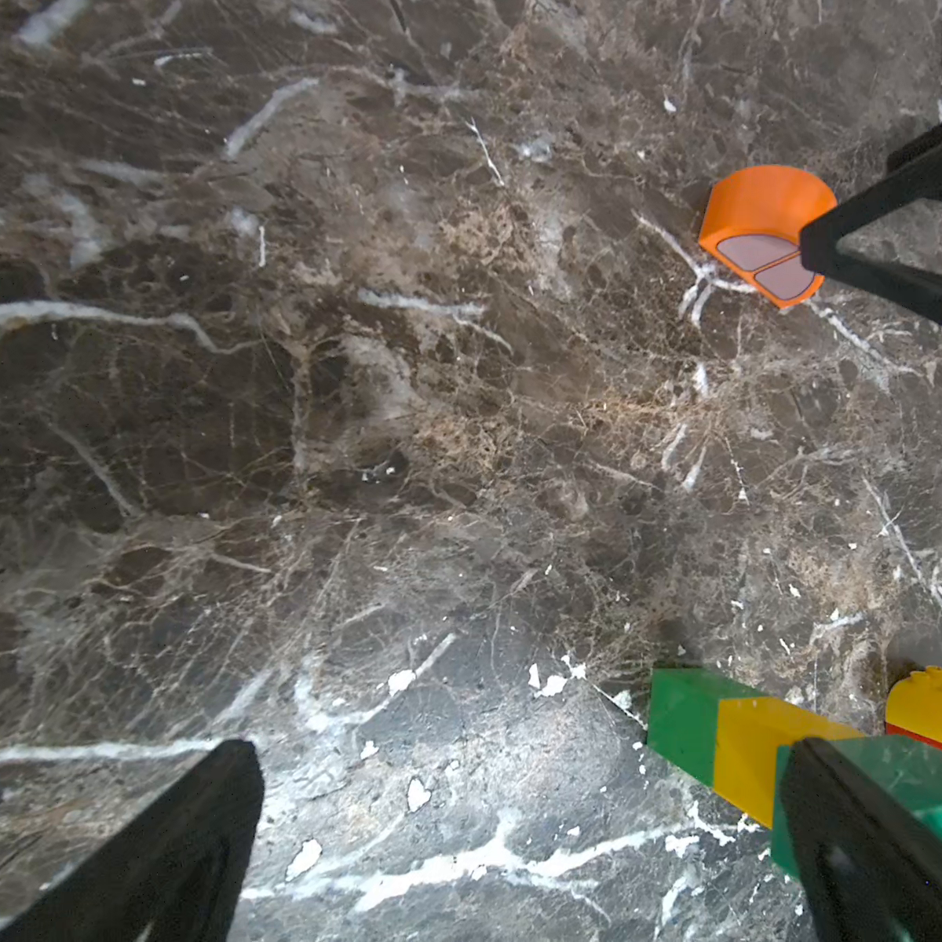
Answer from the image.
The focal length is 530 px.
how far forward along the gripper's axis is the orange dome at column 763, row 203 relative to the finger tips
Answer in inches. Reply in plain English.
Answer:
The remaining forward travel before the fingers are even with the orange dome at column 763, row 203 is 7.9 in.
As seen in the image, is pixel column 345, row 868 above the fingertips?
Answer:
No.
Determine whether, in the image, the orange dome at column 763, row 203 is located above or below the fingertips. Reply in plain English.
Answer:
The orange dome at column 763, row 203 appears above the fingertips in the image.
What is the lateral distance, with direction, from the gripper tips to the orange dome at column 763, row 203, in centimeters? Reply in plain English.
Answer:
Lining my fingers up with the orange dome at column 763, row 203 takes a sideways move of 11.0 cm to the right.
